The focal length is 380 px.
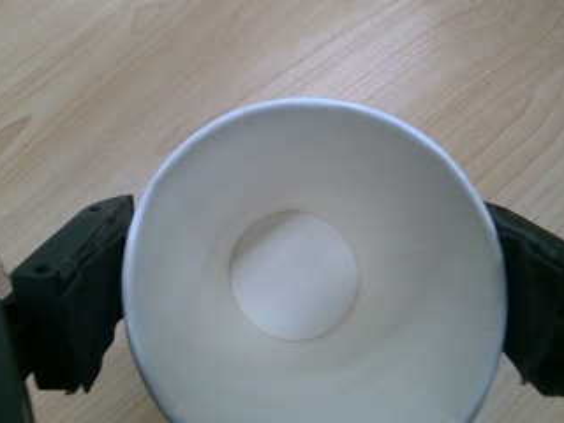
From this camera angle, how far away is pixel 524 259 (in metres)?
0.08

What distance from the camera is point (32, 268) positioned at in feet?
0.20

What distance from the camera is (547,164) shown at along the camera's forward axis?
0.603 ft

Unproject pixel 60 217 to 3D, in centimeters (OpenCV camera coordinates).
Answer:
(-9.8, 0.3, 16.2)

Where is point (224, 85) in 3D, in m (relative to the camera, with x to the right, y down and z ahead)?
(-0.027, -0.059, 0.178)

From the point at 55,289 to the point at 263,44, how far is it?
156 millimetres

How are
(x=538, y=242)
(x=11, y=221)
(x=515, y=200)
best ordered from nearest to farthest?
(x=538, y=242) < (x=11, y=221) < (x=515, y=200)

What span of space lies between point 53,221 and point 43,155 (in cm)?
3.1

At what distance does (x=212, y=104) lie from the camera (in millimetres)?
176

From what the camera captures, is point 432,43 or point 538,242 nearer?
point 538,242

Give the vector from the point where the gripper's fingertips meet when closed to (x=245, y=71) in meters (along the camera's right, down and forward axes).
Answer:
(-0.018, -0.068, 0.068)

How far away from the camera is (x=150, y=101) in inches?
6.83

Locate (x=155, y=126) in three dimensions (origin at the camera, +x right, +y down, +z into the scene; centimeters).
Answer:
(-5.8, -3.9, 17.2)

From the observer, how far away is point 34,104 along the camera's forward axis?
0.17 m

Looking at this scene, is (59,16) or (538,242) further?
(59,16)

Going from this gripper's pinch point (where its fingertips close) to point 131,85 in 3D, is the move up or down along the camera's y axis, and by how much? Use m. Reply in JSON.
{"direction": "up", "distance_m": 0.061}

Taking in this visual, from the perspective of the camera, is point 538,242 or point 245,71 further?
point 245,71

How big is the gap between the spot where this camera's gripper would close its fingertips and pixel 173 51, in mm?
115

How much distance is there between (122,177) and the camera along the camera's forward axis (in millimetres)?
167

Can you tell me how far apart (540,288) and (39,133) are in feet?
0.63

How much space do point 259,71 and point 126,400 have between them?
0.16 metres

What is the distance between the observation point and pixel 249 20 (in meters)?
0.18

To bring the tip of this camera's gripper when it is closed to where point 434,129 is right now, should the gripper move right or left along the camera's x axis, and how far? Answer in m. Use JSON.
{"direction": "right", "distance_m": 0.069}

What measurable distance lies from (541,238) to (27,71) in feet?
0.68

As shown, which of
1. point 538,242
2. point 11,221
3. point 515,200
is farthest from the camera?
point 515,200

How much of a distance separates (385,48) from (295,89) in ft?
0.16

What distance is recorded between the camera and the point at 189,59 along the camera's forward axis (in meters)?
0.18
